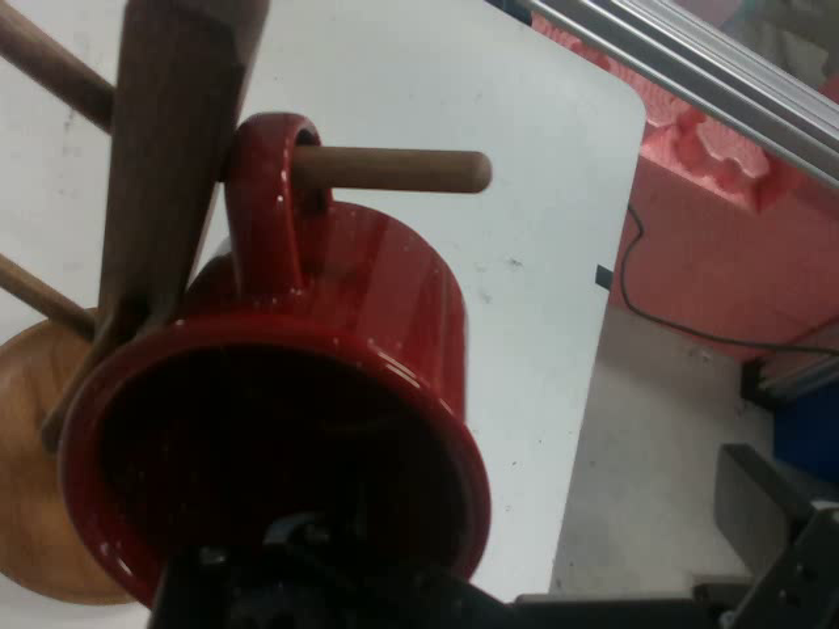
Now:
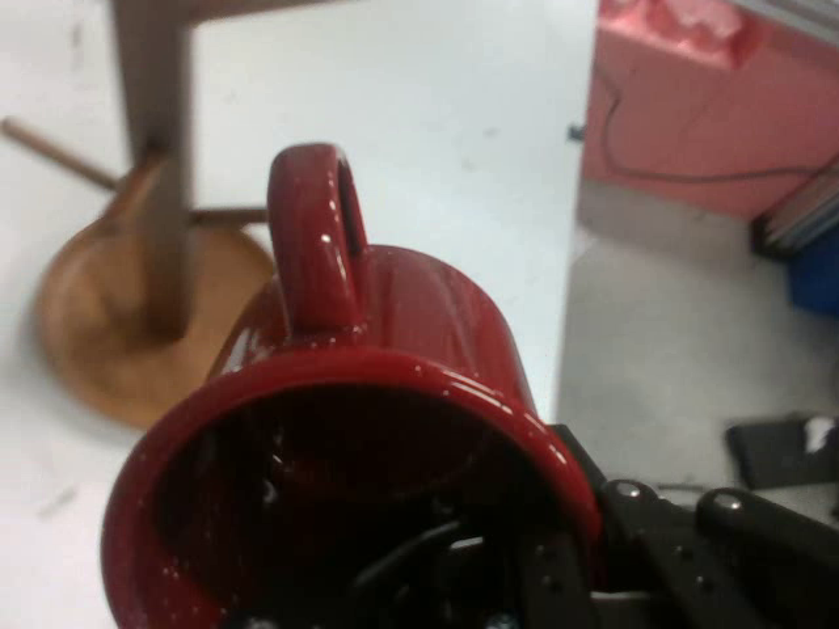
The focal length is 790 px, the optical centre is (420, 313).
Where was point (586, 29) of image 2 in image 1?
[628, 161]
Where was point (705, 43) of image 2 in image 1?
[730, 181]
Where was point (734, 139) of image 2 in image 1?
[743, 281]
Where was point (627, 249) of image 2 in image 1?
[616, 374]
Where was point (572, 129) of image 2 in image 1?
[601, 273]
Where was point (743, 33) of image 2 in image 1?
[770, 177]
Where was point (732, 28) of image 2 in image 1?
[759, 170]
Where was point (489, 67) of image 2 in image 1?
[522, 187]
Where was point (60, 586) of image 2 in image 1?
out of view
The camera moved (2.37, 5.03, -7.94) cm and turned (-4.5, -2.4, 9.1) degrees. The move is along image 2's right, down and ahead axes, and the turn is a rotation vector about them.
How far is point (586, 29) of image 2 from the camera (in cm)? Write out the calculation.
In image 1: (628, 161)
Lens distortion: small
Without the rotation = (628, 161) rotated by (4.5, 2.4, -9.1) degrees = (636, 59)
Shift in x = 636 − 586 = 50 px
Pixels from centre = 636 − 420 = 216 px
Depth = (focal length × move right − pixels from centre × move ahead) ÷ shift = (790 × 2.37 − 216 × (-7.94)) ÷ 50 = (1872.3 − (-1715.04)) ÷ 50 = 3587.34 ÷ 50 = 71.7 cm
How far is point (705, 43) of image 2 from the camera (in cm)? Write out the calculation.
In image 1: (730, 181)
Lens distortion: small
Without the rotation = (730, 181) rotated by (4.5, 2.4, -9.1) degrees = (744, 61)
Shift in x = 744 − 705 = 39 px
Pixels from centre = 744 − 420 = 324 px
Depth = (focal length × move right − pixels from centre × move ahead) ÷ shift = (790 × 2.37 − 324 × (-7.94)) ÷ 39 = (1872.3 − (-2572.56)) ÷ 39 = 4444.86 ÷ 39 = 114.0 cm
